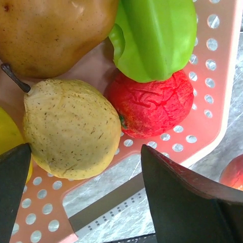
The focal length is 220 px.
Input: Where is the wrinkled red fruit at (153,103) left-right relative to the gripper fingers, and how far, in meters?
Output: 0.049 m to the right
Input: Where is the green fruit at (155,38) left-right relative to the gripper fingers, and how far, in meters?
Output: 0.040 m to the right
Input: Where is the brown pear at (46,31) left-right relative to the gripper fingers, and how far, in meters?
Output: 0.017 m to the left
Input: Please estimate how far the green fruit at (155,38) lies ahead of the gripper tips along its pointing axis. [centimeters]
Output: 3.3 cm
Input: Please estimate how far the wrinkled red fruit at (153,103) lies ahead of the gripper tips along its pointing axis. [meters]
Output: 0.030 m
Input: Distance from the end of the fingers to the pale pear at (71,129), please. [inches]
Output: 1.1 in
